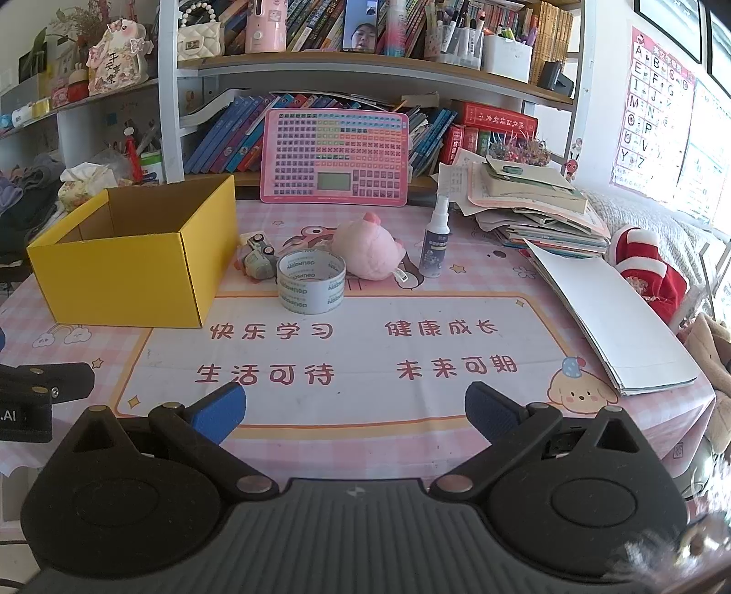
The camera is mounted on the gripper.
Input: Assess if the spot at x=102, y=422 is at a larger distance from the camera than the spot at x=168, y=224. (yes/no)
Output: no
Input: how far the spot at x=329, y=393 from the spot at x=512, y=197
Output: Around 48.9 centimetres, point to point.
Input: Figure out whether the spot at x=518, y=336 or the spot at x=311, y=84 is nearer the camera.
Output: The spot at x=518, y=336 is closer.
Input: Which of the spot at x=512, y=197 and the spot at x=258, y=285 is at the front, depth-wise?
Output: It's the spot at x=258, y=285.
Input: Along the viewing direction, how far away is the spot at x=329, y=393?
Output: 30.6 centimetres, roughly.
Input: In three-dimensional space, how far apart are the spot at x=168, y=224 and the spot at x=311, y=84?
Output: They're about 58.4 centimetres apart.
